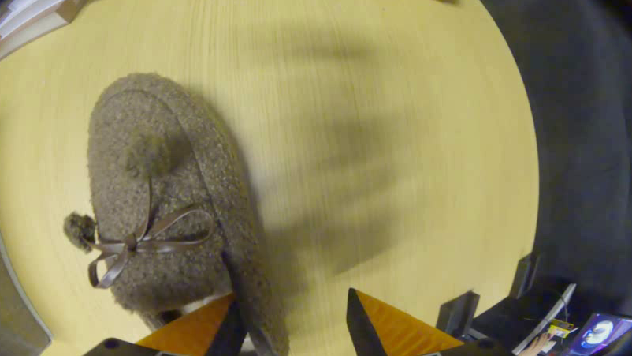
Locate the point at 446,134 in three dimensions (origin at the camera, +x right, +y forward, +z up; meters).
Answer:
(0.129, 0.232, 0.052)

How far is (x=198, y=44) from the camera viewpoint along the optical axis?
167 millimetres

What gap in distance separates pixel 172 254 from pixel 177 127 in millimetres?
70

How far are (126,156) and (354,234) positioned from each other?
0.173 metres

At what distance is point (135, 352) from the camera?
5.2 cm

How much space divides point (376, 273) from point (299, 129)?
0.507 feet

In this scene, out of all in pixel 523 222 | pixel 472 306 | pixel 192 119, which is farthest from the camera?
pixel 523 222

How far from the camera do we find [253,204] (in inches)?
7.14

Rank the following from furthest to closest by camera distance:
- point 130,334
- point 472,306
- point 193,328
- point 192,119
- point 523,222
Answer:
point 523,222 → point 472,306 → point 130,334 → point 192,119 → point 193,328

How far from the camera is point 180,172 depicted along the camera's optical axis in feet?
0.359

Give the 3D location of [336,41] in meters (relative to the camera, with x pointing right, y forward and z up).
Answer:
(0.018, 0.200, 0.140)

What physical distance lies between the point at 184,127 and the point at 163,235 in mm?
61

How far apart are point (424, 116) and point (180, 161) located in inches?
8.25

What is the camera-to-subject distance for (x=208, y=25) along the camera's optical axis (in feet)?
0.553

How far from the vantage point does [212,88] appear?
172 millimetres

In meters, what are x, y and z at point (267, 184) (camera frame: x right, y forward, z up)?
(-0.035, 0.184, -0.005)

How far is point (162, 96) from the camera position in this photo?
0.362 ft

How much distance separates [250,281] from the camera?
116mm

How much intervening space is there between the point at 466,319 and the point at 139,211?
0.353 m

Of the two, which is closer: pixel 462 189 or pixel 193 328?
pixel 193 328

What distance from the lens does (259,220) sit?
182 millimetres

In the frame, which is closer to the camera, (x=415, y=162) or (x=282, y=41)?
(x=282, y=41)

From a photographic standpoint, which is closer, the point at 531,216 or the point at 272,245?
the point at 272,245
